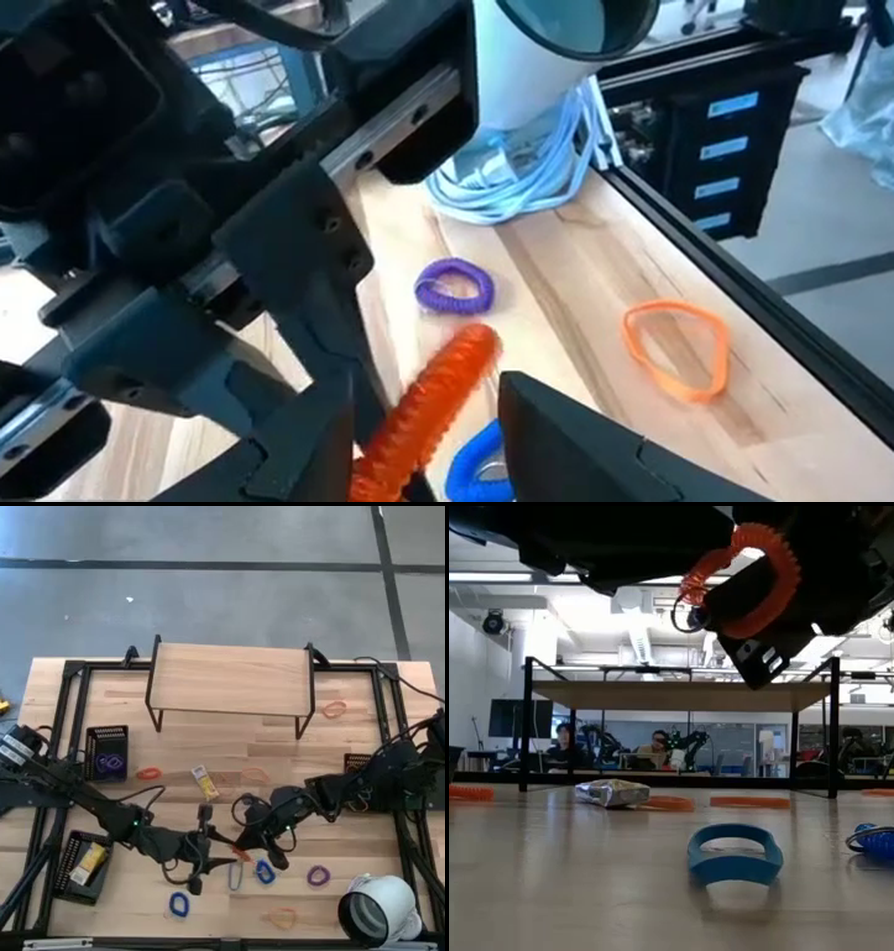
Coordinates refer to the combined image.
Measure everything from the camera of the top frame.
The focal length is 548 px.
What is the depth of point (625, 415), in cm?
25.0
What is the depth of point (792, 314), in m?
0.271
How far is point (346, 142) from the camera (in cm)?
14.7
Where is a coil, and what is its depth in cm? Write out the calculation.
Position in the image: (423, 429)
Opposite edges: (380, 426), (432, 454)
Span in the image = √((432 - 380)² + (454 - 426)²) = 59 px
Physical span ≈ 1.3 cm
Distance = focal length · physical span / span in the image = 548 · 1.3 / 59 = 12.1 cm
